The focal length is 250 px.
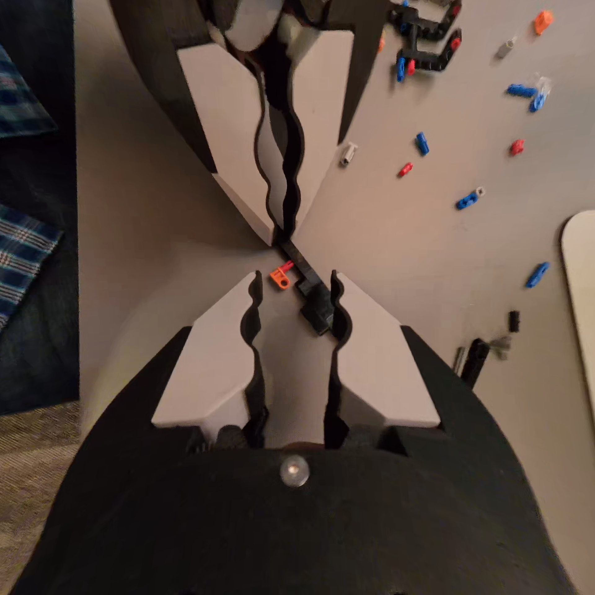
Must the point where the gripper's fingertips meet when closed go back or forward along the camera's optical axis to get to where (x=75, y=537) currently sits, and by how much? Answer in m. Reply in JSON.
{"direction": "back", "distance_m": 0.109}

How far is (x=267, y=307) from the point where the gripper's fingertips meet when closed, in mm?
34

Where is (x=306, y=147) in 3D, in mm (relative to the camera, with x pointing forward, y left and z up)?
(119, -4, 71)

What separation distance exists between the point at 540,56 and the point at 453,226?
0.181m

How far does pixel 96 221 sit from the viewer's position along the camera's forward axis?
6.37 inches

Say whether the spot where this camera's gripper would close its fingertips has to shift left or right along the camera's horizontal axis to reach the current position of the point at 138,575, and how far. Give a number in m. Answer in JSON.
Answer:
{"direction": "left", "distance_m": 0.024}

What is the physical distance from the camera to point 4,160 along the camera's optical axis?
18.9 cm

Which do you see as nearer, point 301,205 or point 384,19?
point 384,19

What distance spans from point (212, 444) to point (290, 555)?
3.5 cm

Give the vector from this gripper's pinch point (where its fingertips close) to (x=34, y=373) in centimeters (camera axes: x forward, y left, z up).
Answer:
(2.9, 19.1, -7.0)

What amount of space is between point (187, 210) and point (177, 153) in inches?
1.63

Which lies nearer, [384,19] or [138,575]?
[138,575]

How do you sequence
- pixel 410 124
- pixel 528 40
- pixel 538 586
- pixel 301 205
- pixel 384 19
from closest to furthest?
pixel 538 586 < pixel 384 19 < pixel 301 205 < pixel 410 124 < pixel 528 40

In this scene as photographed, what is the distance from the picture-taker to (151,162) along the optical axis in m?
0.170

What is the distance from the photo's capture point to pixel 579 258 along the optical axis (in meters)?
0.197

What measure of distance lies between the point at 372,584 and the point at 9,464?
3.868 ft

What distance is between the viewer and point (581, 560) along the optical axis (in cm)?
17.5

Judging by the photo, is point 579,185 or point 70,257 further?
point 579,185

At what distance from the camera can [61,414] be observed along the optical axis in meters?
0.754

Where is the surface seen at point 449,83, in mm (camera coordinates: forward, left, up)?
(203, -124, 174)

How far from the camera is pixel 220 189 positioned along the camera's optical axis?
17.4cm

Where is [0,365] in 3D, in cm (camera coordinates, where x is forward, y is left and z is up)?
(17.1, 20.4, -4.7)

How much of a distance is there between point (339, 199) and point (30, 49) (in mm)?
298

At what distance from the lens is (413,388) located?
70mm

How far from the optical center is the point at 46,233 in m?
0.178

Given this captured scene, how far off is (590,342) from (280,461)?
0.267 meters

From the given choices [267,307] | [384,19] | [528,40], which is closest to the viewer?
[384,19]
